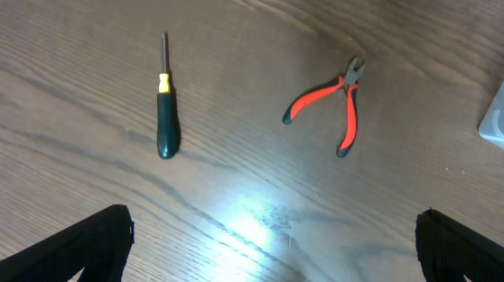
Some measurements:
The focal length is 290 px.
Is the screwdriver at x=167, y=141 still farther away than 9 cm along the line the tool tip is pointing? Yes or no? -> yes
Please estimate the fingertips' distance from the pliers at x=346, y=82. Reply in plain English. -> Straight-line range from the fingertips to the pliers at x=346, y=82: 10.2 in.
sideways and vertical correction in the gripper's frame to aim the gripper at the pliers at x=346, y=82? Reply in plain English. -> The sideways and vertical offset from the gripper's axis to the pliers at x=346, y=82 is 3.2 in to the right and 1.4 in down.
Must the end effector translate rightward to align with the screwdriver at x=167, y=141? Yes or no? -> no
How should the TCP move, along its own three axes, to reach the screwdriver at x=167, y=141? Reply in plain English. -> Measured from the fingertips in the tool frame, the screwdriver at x=167, y=141 lies 4.8 in to the left, 3.8 in down and 8.6 in forward.
